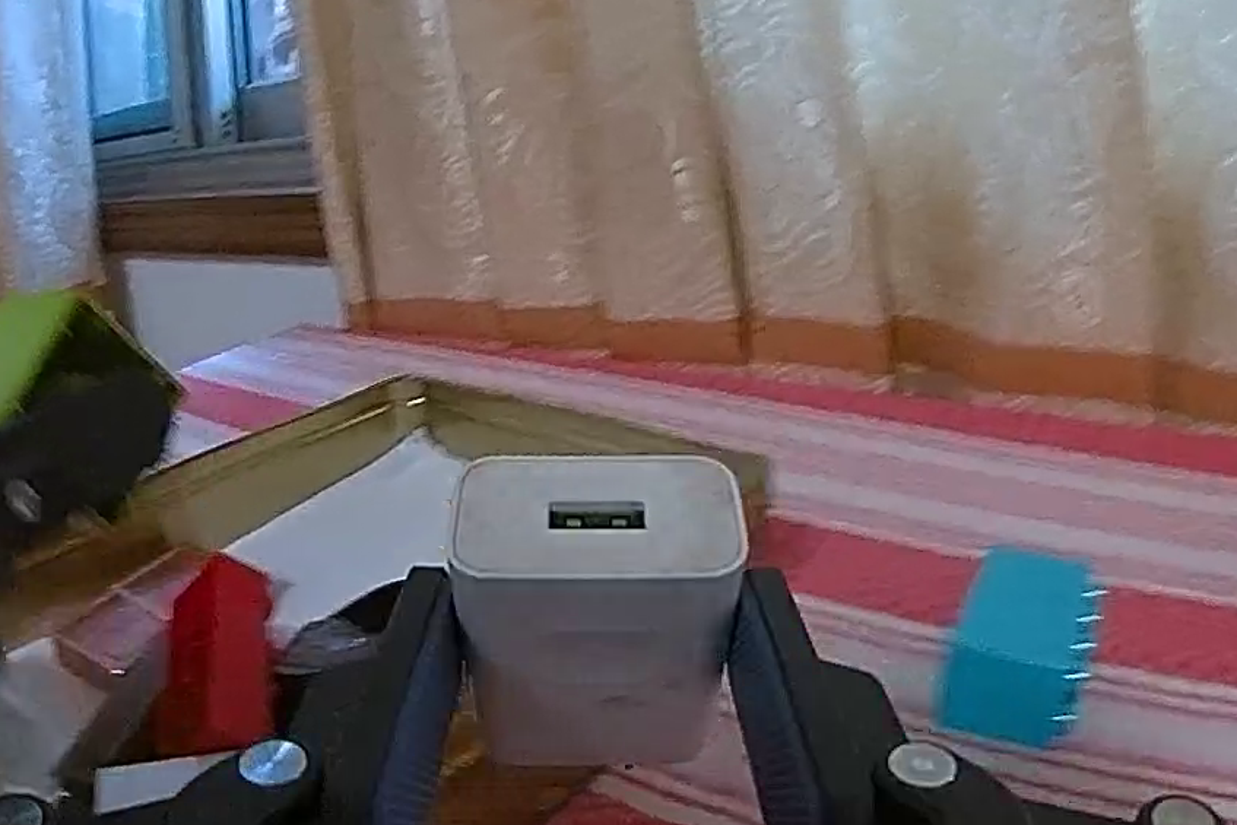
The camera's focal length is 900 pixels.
Question: The teal brick at x=1028, y=616 stays where it is. Does the white charger need to be moved left or right to reach it?
Answer: right

Question: Would a finger opening of 3 inches be wide enough for the white charger?
Answer: yes

Question: If a person carried the white charger to the teal brick at x=1028, y=616, would they be moving it farther from the camera or closer to the camera?
Answer: farther

